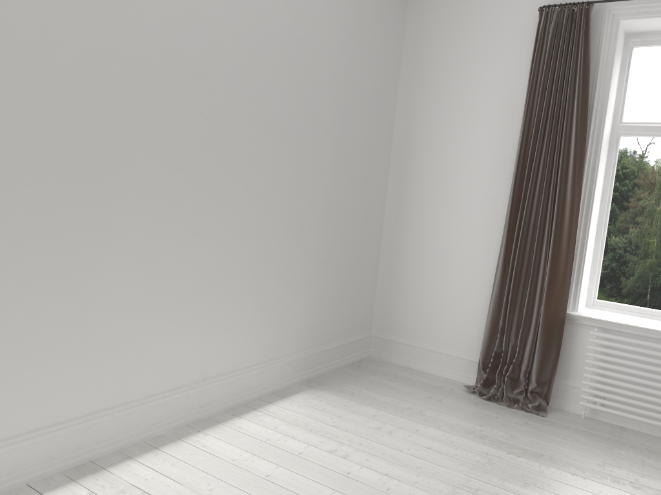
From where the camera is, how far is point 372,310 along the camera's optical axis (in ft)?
15.5

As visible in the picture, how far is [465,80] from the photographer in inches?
167

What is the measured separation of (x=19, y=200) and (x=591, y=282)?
143 inches

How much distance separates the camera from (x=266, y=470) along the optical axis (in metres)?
2.66

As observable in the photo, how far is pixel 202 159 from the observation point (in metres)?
2.93

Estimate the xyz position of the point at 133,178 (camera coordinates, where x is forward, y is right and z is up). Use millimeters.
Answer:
(2603, -897, 313)

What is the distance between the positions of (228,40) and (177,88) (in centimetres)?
44

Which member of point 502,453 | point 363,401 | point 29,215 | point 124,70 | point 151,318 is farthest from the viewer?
point 363,401

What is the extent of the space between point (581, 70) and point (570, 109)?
0.25 meters

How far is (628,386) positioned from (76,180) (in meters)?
3.38

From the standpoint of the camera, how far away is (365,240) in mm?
4456

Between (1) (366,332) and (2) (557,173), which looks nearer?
(2) (557,173)

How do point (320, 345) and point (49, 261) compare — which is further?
point (320, 345)

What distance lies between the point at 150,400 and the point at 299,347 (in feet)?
4.12

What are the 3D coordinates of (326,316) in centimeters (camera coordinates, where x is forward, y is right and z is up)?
(413, -3, -50)

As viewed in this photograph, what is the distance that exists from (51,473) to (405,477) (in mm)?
1581

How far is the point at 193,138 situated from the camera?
9.40 feet

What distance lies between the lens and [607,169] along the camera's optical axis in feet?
13.2

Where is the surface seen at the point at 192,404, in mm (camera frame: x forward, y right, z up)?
(3108, -748, -853)

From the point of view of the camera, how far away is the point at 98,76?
7.85ft

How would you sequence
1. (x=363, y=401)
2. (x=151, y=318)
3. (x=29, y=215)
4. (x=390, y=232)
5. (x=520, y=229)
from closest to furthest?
(x=29, y=215)
(x=151, y=318)
(x=363, y=401)
(x=520, y=229)
(x=390, y=232)

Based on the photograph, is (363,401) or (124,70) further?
(363,401)

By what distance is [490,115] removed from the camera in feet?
13.6
